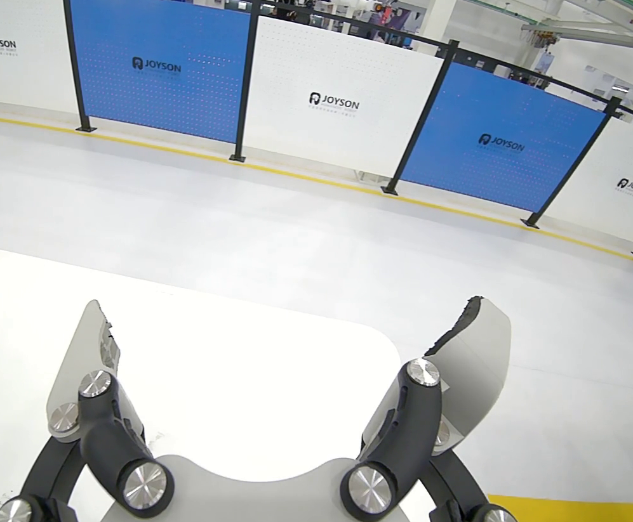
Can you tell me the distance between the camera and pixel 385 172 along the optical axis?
2681mm

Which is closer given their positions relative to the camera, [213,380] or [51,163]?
[213,380]

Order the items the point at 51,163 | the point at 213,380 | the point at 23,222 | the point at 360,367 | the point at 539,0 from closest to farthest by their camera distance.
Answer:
the point at 213,380 → the point at 360,367 → the point at 23,222 → the point at 51,163 → the point at 539,0

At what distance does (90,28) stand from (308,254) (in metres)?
2.275

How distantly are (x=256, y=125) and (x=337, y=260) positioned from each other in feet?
4.366

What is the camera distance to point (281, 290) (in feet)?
5.020

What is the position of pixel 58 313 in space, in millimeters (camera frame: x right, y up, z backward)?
(-351, -70, -352)

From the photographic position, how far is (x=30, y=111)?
226.8cm

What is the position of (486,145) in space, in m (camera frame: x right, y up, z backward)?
(1.333, 0.915, -2.666)

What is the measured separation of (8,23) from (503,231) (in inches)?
167.68

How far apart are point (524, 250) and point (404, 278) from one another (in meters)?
1.344

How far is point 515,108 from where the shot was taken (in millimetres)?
2527

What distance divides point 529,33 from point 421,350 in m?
5.956

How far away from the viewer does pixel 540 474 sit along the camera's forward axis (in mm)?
1147

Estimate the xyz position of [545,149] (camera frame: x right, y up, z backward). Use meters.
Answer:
(1.833, 0.899, -2.716)

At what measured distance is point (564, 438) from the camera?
1.301 m

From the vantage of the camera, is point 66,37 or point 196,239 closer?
point 196,239

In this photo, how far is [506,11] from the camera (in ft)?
15.969

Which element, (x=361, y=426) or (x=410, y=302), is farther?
(x=410, y=302)

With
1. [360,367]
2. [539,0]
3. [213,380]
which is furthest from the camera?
[539,0]

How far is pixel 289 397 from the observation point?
35.8 cm

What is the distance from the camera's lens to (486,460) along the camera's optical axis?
1.135 m

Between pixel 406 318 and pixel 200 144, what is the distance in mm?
2077
